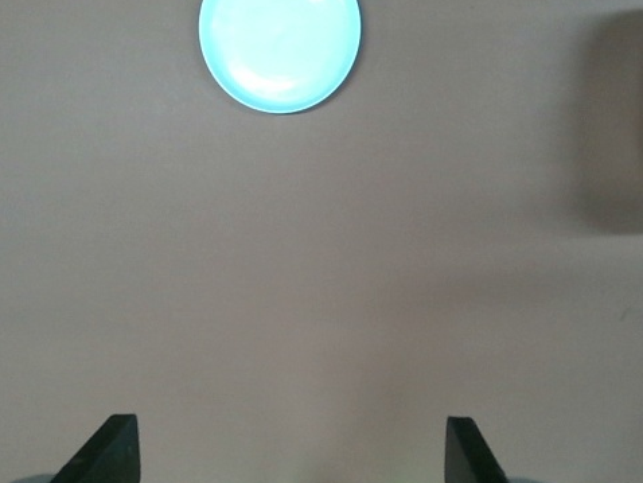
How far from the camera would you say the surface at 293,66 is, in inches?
24.2 inches.

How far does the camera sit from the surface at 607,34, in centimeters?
59.1 centimeters.

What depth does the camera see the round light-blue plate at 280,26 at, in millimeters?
606 millimeters.

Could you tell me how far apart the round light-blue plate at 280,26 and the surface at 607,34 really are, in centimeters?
37.4 centimeters.

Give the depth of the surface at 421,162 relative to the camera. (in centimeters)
63.2 centimeters.

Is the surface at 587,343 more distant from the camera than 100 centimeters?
No.

